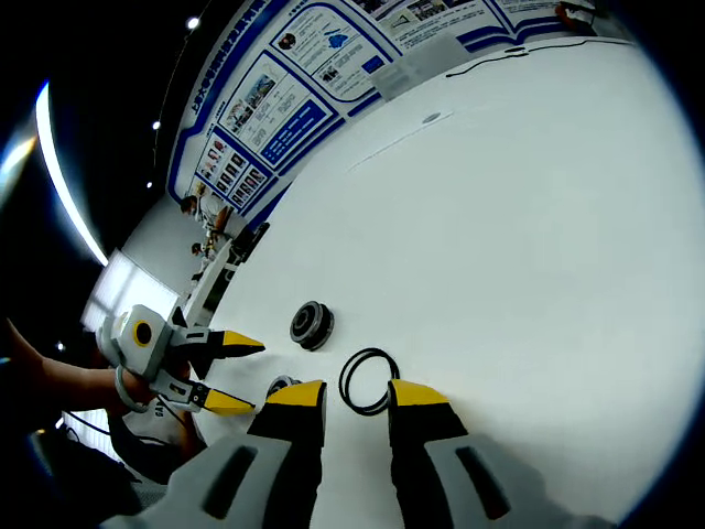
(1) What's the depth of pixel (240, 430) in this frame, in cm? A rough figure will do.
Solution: roughly 20 centimeters
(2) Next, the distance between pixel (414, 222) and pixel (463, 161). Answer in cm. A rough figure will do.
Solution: roughly 9 centimeters
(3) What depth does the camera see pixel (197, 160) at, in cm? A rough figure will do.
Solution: roughly 262 centimeters
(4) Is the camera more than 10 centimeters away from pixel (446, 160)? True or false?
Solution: true
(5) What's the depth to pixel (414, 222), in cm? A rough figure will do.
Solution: roughly 21 centimeters
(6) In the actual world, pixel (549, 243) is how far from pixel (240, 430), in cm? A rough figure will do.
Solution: roughly 33 centimeters
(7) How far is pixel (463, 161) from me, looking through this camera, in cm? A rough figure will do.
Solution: roughly 21 centimeters
